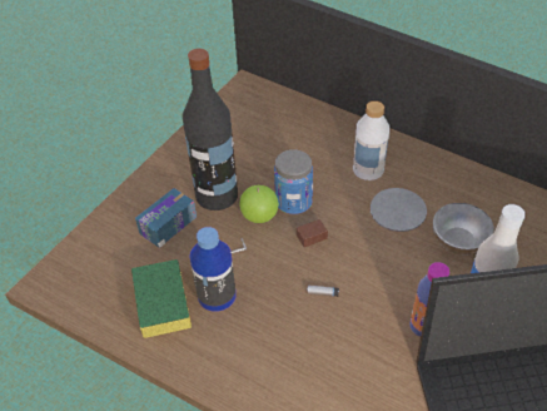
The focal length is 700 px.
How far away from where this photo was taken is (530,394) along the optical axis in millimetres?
977

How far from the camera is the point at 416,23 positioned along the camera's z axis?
270.7 centimetres

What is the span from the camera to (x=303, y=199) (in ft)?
3.972

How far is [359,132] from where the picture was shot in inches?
48.11

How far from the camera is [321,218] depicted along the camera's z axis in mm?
1230

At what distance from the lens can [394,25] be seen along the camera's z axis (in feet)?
8.847

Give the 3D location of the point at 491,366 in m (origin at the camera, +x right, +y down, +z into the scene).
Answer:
(0.326, 0.240, 1.009)

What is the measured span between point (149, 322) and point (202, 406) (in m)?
0.149

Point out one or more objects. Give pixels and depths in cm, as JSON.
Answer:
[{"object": "block", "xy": [312, 233], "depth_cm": 117.9}, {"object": "sponge", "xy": [160, 298], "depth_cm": 108.5}, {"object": "bottle", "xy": [209, 138], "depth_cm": 112.2}, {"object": "jar", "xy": [293, 181], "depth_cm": 117.5}]

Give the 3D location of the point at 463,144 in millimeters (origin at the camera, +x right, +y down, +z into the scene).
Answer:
(361, -116, 1307)

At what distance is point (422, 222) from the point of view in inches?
47.82

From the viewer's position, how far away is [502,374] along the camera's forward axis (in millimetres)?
1000
